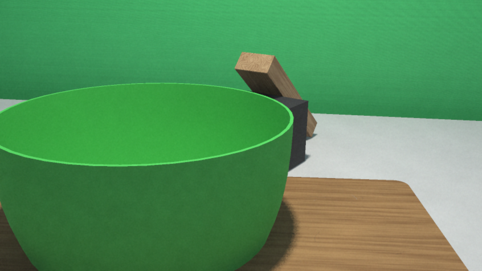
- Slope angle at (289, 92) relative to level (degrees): 90
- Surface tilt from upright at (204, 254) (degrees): 13
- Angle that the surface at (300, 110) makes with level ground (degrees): 90
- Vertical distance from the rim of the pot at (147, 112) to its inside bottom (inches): 4.0
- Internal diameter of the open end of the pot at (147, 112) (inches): 9.7
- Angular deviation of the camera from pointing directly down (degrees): 72
